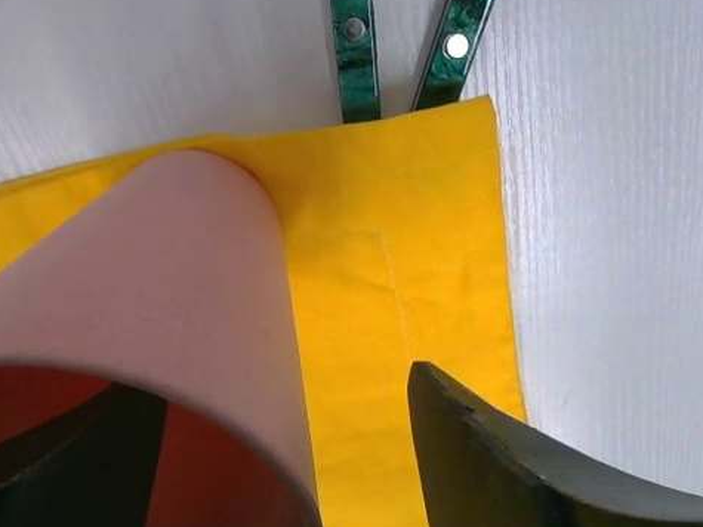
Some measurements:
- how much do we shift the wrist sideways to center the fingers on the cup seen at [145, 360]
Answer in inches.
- Left: 0.7 inches
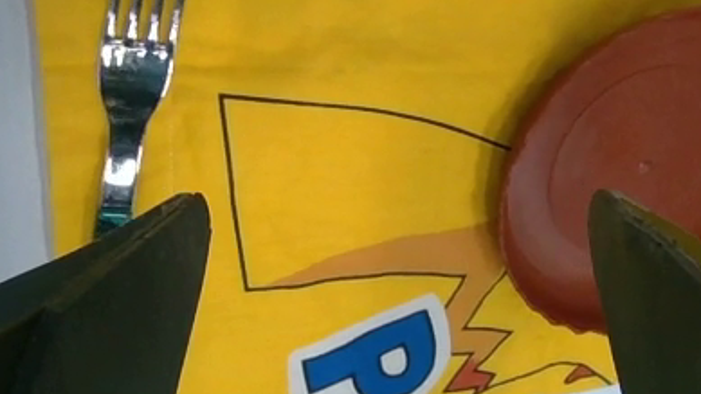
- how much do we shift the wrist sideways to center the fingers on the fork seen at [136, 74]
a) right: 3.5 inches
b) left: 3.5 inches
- b)
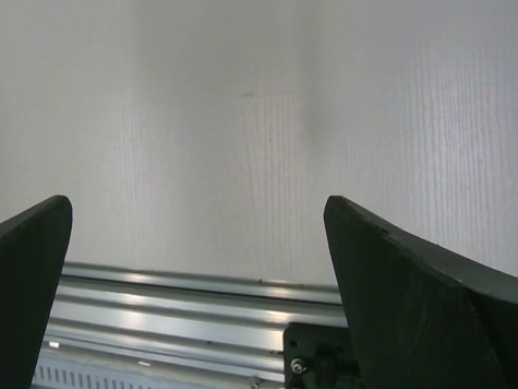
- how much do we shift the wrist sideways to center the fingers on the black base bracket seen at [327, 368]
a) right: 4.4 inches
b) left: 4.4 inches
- a)
